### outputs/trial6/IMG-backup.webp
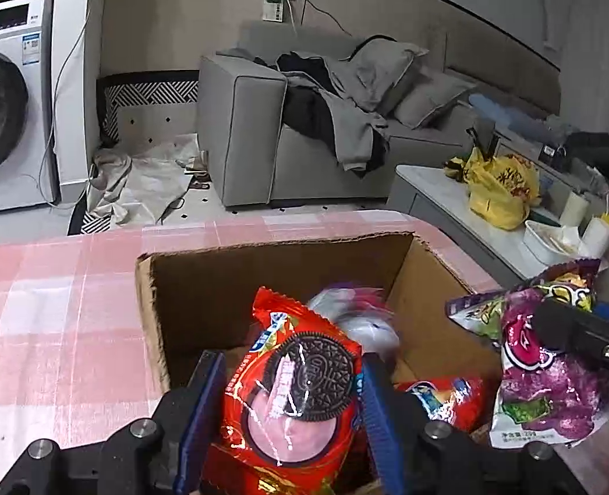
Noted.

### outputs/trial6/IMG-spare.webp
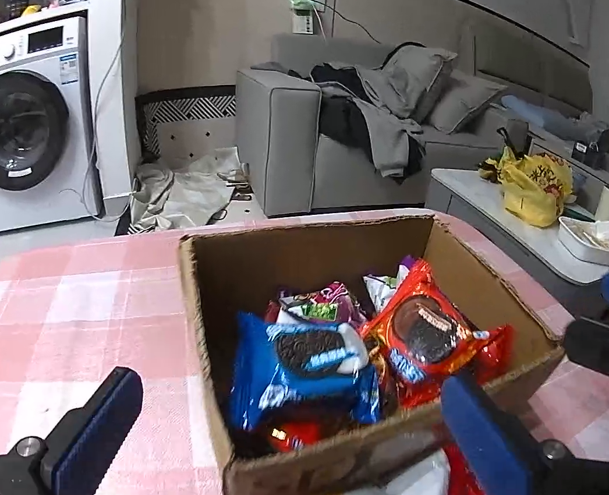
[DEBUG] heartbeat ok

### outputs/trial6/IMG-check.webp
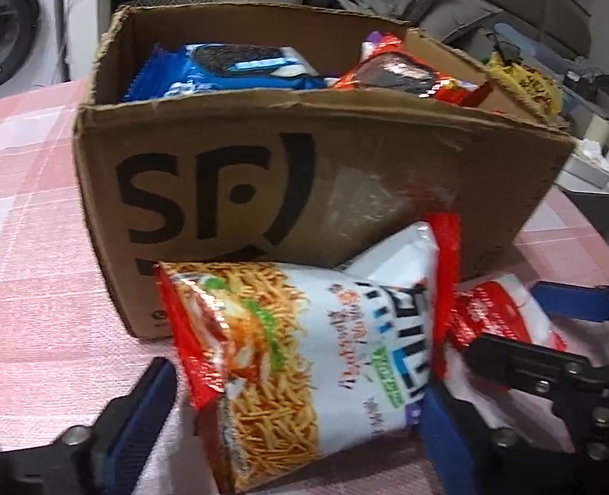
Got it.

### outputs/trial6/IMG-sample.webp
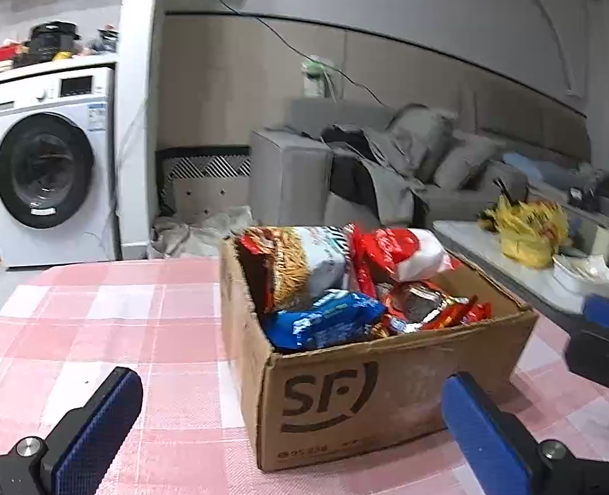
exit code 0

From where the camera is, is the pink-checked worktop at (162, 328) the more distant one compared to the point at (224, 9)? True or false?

false

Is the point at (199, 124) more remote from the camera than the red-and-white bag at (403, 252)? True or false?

true

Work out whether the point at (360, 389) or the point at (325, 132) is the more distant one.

point at (325, 132)

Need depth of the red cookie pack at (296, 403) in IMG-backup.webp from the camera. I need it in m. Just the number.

0.11

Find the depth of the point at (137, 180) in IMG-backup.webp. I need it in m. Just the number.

1.65

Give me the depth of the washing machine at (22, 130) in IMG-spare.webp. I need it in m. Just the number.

1.32

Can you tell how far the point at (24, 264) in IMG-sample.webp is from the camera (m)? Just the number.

1.60

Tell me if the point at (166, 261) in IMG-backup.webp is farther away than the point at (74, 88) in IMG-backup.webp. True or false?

false

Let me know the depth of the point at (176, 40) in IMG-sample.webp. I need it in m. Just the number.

2.15

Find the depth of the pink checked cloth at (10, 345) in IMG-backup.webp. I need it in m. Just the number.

0.28

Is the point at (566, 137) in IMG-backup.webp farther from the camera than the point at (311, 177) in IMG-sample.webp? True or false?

true

